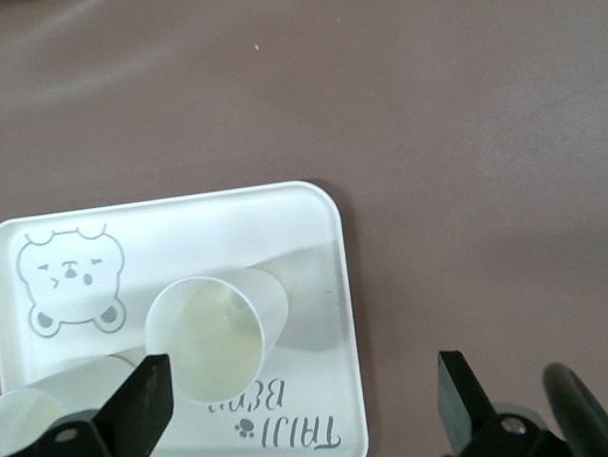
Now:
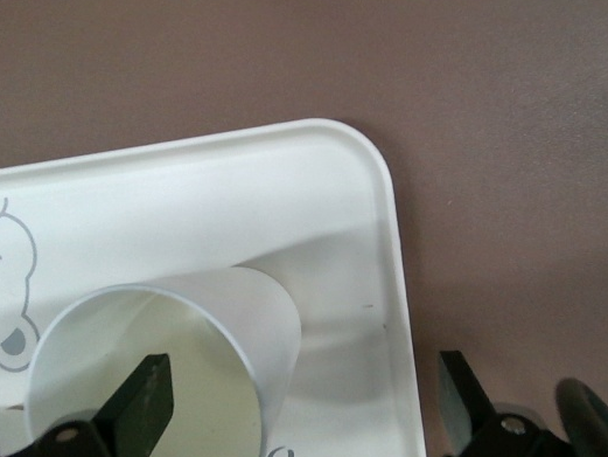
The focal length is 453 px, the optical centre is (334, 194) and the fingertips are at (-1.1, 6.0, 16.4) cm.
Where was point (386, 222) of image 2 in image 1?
[338, 242]
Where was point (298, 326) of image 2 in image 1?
[286, 304]
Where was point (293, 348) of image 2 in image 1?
[282, 316]
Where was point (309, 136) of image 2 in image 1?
[292, 190]
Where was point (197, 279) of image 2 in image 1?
[225, 275]
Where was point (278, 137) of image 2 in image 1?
[273, 191]
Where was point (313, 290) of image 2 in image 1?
[295, 282]
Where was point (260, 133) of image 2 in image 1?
[262, 189]
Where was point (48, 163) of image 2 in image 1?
[133, 203]
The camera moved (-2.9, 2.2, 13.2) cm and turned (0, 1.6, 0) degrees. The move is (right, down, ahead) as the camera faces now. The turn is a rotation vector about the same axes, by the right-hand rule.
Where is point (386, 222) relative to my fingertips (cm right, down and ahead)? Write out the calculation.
Match in image 1: (338, 242)
Lens distortion: small
With the camera's turn undone = (338, 242) rotated by (0, -1.6, 0) degrees = (325, 242)
Parallax in x = 325 - 386 = -61 px
Pixels from centre = 325 - 334 = -9 px
Depth = (focal length * move right - pixels from centre * move ahead) / parallax = (453 * (-2.9) - (-9) * 13.2) / (-61) = (-1313.7 - (-118.8)) / (-61) = -1194.9 / (-61) = 19.6 cm
Right of the camera = (x - centre x) * depth / focal length = (386 - 334) * 19.6 / 453 = 2.2 cm
Down from the camera = (y - centre y) * depth / focal length = (222 - 194) * 19.6 / 453 = 1.2 cm
Offset = (right, down, depth) - fingertips = (2.2, 1.2, 19.6) - (-1.1, 6.0, 16.4) = (3.3, -4.8, 3.2) cm
Would closing now pinch that exact spot? no
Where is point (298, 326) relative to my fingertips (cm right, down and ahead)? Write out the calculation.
Match in image 1: (286, 304)
Lens distortion: small
With the camera's turn undone = (286, 304) rotated by (0, -1.6, 0) degrees = (273, 304)
Parallax in x = 273 - 298 = -25 px
Pixels from centre = 273 - 334 = -61 px
Depth = (focal length * move right - pixels from centre * move ahead) / parallax = (453 * (-2.9) - (-61) * 13.2) / (-25) = (-1313.7 - (-805.2)) / (-25) = -508.5 / (-25) = 20.3 cm
Right of the camera = (x - centre x) * depth / focal length = (298 - 334) * 20.3 / 453 = -1.6 cm
Down from the camera = (y - centre y) * depth / focal length = (326 - 194) * 20.3 / 453 = 5.9 cm
Offset = (right, down, depth) - fingertips = (-1.6, 5.9, 20.3) - (-1.1, 6.0, 16.4) = (-0.5, -0.1, 3.9) cm
Would closing now pinch that exact spot? no
